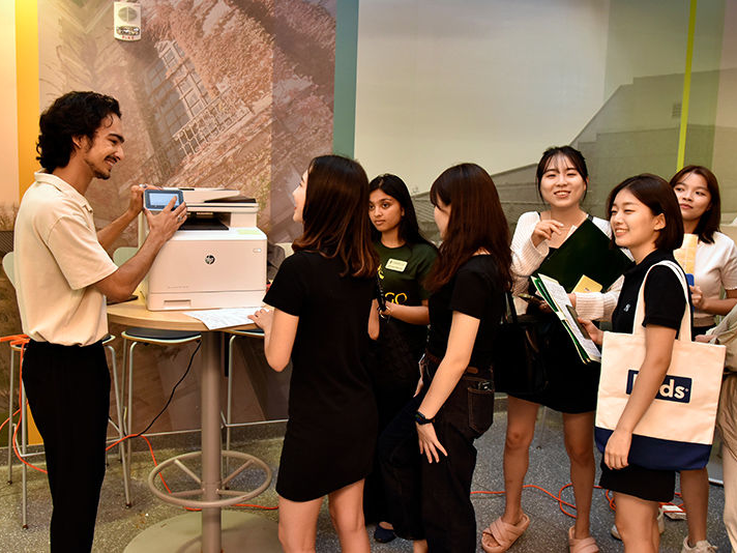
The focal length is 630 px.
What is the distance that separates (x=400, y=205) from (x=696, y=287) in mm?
1241

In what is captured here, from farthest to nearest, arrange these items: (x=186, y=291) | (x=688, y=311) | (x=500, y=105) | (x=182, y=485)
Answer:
(x=500, y=105)
(x=182, y=485)
(x=186, y=291)
(x=688, y=311)

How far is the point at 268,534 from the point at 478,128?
2.66 meters

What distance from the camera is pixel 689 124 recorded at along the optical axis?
4.31 meters

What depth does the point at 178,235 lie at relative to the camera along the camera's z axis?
2183mm

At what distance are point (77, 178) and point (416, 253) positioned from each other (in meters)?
1.31

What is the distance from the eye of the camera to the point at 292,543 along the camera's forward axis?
1.73 meters

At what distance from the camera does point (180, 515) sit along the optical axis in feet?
8.94

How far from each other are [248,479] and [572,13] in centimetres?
342

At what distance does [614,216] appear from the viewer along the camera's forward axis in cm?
190

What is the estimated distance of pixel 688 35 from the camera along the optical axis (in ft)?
14.0

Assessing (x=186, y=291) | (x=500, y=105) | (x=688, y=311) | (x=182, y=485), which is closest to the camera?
(x=688, y=311)

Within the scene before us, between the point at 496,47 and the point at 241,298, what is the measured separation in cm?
256

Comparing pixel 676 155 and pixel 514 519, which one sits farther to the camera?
pixel 676 155

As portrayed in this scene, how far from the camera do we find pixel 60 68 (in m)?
3.06

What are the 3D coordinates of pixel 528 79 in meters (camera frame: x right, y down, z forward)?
(1.03, -1.26, 3.99)

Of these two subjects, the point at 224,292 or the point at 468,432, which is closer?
the point at 468,432

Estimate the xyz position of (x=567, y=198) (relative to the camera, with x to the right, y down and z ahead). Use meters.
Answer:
(0.78, -0.31, 2.44)

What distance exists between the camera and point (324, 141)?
140 inches

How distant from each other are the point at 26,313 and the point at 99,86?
169 cm

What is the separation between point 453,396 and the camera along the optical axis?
186 cm

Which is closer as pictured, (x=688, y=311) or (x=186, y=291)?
(x=688, y=311)

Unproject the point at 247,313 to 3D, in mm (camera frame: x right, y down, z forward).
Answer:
(-415, 126, 2156)
